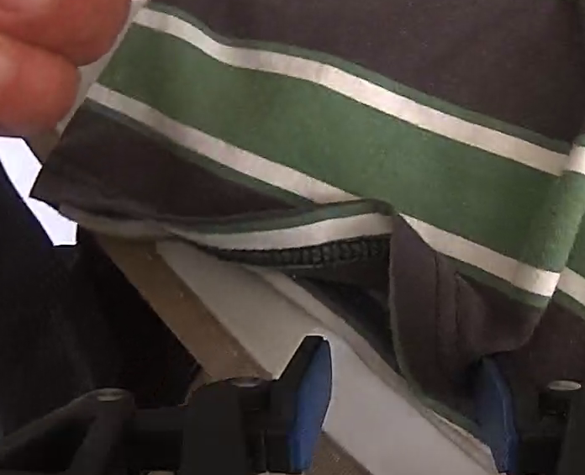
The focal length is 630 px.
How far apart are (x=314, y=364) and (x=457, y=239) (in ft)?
0.171

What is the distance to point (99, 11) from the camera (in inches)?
4.03

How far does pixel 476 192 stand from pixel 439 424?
5.8 cm

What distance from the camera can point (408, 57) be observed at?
0.171 meters

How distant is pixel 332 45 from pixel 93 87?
0.085 metres

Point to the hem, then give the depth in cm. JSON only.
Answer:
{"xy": [309, 216], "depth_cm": 15.8}

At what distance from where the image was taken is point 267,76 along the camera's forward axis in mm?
182

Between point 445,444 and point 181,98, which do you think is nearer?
point 445,444

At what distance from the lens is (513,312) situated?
135mm

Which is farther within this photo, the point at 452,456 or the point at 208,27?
the point at 208,27

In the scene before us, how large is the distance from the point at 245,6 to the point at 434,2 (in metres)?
0.063

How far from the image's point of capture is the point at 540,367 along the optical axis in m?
0.132

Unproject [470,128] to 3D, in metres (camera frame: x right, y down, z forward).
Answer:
(0.045, -0.028, 0.155)

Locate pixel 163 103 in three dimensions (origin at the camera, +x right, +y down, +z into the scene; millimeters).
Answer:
(-41, -41, 193)

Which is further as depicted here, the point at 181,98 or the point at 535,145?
the point at 181,98

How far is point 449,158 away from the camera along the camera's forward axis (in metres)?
0.153

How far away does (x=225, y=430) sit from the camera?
0.268ft

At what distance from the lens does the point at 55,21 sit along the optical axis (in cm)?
9.7
